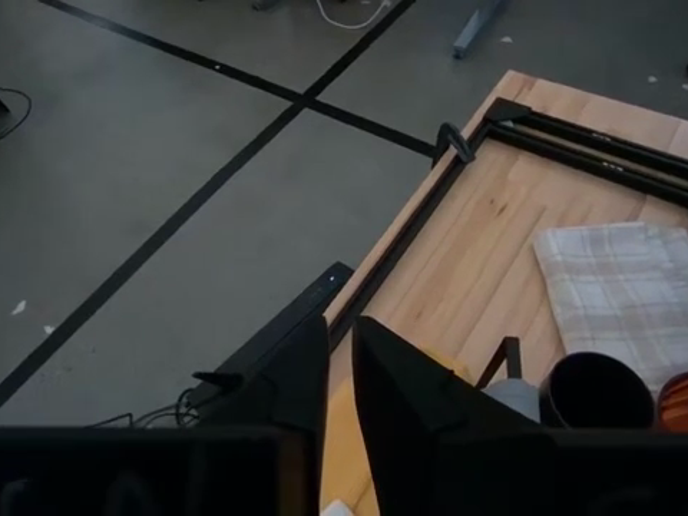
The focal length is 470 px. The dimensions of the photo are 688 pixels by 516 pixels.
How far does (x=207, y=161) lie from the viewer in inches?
79.72

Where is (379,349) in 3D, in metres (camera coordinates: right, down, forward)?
(0.006, 0.017, 0.087)

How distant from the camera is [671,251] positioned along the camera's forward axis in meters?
0.64

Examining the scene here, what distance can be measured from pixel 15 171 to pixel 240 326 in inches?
57.14

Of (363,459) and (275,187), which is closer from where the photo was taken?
(363,459)

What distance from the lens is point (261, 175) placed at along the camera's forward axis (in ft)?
6.42

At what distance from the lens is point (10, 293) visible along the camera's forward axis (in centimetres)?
166.6

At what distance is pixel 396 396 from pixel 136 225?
1.96 m

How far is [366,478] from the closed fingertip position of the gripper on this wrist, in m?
0.44

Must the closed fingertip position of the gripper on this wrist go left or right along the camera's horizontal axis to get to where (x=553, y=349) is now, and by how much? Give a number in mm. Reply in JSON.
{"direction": "right", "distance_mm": 253}

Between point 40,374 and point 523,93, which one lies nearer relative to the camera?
point 523,93

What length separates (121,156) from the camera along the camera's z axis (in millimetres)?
2075

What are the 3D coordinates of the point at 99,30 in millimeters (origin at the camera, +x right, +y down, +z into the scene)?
(-1500, -1397, 2726)

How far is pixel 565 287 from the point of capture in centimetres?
60.4

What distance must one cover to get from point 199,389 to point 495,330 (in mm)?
588

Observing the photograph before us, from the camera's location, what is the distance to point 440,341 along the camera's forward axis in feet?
1.95

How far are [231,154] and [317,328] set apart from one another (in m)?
2.07

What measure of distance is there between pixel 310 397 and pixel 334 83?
2.39m

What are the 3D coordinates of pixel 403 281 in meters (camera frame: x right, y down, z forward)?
(0.080, 0.033, 0.645)

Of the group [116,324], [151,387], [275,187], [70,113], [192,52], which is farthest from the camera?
[192,52]

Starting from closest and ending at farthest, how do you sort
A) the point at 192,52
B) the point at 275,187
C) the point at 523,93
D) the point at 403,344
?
1. the point at 403,344
2. the point at 523,93
3. the point at 275,187
4. the point at 192,52

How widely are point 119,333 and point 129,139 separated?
1049 millimetres

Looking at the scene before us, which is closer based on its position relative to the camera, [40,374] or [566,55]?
[40,374]

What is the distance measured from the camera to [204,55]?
8.230 ft

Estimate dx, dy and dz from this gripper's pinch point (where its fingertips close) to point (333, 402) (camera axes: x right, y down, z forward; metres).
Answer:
(-0.014, 0.146, 0.424)

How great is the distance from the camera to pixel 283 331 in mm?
962

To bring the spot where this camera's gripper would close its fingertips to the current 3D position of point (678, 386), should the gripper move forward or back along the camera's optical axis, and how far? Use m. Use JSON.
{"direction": "forward", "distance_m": 0.288}
